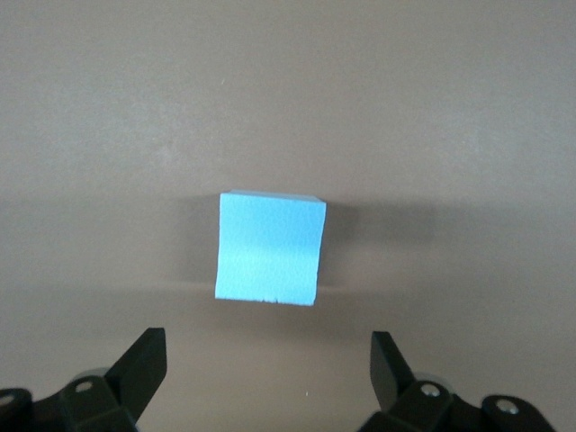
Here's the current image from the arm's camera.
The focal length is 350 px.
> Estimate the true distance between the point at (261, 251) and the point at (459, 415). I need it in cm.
Looks like 12 centimeters.
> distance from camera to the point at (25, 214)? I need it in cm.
Its depth is about 25 centimeters.
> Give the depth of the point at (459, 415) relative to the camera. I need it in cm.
I'd say 10 centimeters.
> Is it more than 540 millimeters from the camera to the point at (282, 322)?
no
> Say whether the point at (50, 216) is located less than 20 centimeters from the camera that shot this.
no
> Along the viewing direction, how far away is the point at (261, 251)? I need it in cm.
20 centimeters.
